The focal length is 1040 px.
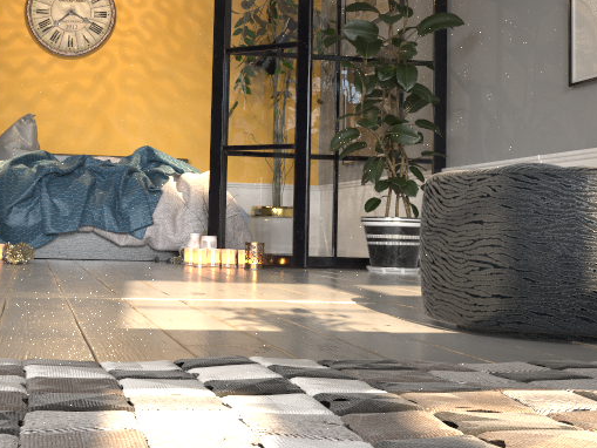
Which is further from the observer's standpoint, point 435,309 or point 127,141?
point 127,141

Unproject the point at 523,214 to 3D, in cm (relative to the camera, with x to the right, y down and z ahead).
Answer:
(43, -2, 207)

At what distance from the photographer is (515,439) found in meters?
0.93

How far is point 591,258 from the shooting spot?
2.01 m

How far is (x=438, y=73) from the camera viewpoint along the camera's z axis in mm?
6171

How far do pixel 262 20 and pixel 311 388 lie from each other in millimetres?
4701

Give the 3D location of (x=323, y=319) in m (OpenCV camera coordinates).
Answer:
(0.05, 0.22, 2.42)

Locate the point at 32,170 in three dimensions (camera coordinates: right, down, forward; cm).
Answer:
(-160, -32, 614)

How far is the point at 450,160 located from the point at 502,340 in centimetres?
410

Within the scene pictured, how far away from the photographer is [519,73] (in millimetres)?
5293

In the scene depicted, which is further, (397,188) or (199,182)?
(199,182)

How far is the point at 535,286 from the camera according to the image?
6.73 ft

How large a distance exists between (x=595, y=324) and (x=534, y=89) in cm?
329

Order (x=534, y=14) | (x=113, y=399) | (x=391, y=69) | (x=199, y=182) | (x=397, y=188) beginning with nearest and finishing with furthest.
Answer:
(x=113, y=399), (x=534, y=14), (x=391, y=69), (x=397, y=188), (x=199, y=182)

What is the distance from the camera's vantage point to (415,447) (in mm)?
914

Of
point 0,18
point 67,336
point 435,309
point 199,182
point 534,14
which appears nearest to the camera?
point 67,336

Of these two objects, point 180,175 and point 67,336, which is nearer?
point 67,336

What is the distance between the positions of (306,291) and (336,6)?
2.88 m

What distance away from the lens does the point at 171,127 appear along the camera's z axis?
8438 mm

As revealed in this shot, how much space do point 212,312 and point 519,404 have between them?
143 centimetres

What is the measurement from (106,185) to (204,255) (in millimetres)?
1087

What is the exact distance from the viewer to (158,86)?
8410mm

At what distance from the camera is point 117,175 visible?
6.29 m
